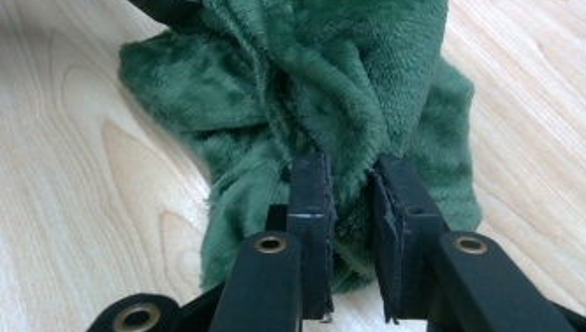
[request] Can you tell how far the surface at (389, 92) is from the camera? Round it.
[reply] 11 cm
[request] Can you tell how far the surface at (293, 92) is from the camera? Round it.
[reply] 12 cm
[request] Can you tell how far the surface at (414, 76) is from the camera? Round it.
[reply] 11 cm
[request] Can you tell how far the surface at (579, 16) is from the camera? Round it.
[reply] 23 cm
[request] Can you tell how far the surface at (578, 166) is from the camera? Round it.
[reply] 18 cm
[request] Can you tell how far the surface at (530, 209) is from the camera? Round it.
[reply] 17 cm
